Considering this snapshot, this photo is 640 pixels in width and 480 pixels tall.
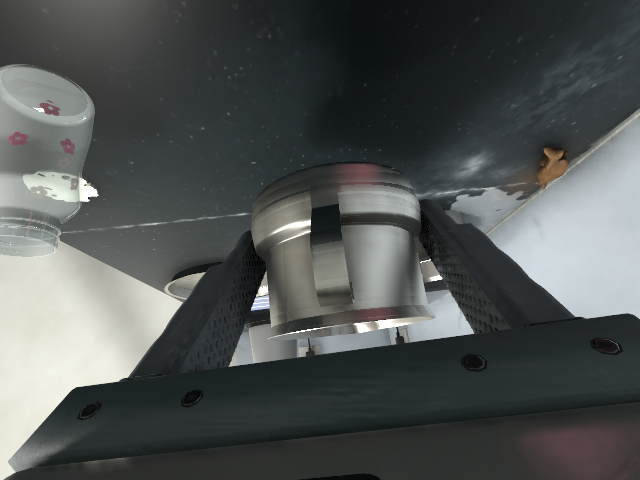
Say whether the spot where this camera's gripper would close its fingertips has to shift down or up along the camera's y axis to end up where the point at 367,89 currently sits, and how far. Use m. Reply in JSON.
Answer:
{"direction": "up", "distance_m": 0.103}

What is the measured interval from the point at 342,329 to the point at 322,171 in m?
0.11

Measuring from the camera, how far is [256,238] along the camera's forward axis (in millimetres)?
172

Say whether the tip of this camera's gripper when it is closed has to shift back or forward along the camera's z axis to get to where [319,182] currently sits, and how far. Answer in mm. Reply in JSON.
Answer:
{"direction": "back", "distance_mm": 57}

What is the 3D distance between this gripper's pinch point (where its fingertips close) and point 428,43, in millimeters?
132

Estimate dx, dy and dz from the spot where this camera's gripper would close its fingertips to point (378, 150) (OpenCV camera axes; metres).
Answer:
(0.043, -0.079, 0.110)

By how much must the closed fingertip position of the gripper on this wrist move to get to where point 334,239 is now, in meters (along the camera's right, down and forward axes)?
(-0.006, 0.003, -0.085)

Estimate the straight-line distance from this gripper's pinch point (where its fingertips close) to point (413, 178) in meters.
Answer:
0.20

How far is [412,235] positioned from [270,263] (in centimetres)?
7.1

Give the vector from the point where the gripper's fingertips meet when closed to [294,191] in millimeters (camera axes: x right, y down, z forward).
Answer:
(-22, -18, -54)

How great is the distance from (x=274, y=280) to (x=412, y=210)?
73 mm

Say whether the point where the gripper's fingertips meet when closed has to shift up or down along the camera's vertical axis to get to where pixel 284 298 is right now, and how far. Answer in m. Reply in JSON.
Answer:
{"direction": "down", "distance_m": 0.030}

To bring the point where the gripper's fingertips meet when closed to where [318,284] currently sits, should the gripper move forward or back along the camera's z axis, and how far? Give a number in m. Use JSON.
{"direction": "back", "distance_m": 0.089}

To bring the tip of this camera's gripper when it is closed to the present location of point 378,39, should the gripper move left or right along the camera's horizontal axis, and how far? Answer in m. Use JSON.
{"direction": "right", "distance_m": 0.024}

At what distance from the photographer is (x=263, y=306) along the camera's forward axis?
3.116 ft

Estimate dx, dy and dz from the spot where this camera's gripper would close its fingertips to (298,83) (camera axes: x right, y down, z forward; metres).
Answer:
(-0.026, -0.102, 0.024)

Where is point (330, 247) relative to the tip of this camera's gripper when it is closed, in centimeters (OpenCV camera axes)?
(-0.7, 0.6, -8.6)

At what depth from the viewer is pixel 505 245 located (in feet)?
1.77

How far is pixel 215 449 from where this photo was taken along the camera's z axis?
0.06 metres

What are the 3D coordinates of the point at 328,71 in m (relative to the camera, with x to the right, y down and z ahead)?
(0.006, -0.110, 0.226)
